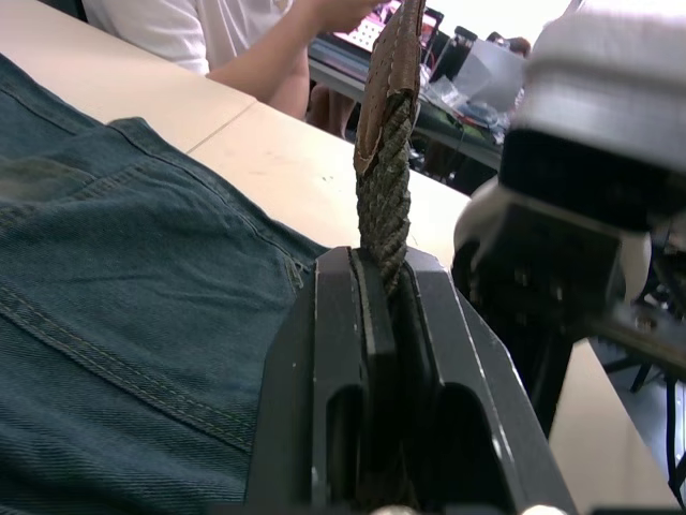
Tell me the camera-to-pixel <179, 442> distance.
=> 18.4 centimeters
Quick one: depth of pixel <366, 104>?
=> 9.4 centimeters
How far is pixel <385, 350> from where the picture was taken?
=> 6.2 centimeters
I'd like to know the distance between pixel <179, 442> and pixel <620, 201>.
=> 18.9 centimeters
